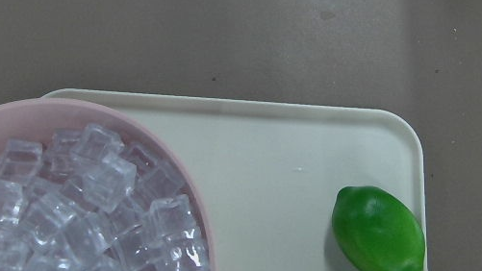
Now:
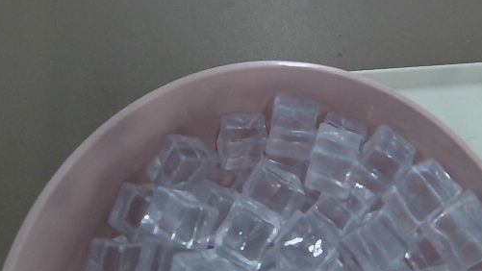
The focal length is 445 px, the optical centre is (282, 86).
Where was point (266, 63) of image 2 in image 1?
[71, 100]
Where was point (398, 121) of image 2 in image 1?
[166, 161]
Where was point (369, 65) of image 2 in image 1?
[237, 92]
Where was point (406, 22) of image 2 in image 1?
[283, 57]
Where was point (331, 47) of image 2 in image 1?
[209, 71]
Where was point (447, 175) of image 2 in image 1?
[190, 210]
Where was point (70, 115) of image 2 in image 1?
out of view
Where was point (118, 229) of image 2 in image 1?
out of view
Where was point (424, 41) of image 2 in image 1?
[293, 77]
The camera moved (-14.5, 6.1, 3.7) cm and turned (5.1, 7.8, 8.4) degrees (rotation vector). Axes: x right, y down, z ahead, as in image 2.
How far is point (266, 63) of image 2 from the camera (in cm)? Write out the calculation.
Same point in image 1: (71, 100)
Lens distortion: small
Without the rotation = (71, 100) rotated by (-5.1, -7.8, -8.4) degrees = (-4, 181)
Disparity in x = -4 - 266 = -270 px
Pixels from centre = -4 - 282 = -286 px
Depth = (focal length * move right - pixels from centre * move ahead) / disparity = (445 * (-14.5) - (-286) * 3.7) / (-270) = (-6452.5 - (-1058.2)) / (-270) = -5394.3 / (-270) = 20.0 cm
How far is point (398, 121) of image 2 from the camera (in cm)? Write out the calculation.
Same point in image 1: (166, 161)
Lens distortion: small
Without the rotation = (166, 161) rotated by (-5.1, -7.8, -8.4) degrees = (112, 229)
Disparity in x = 112 - 398 = -286 px
Pixels from centre = 112 - 282 = -170 px
Depth = (focal length * move right - pixels from centre * move ahead) / disparity = (445 * (-14.5) - (-170) * 3.7) / (-286) = (-6452.5 - (-629)) / (-286) = -5823.5 / (-286) = 20.4 cm
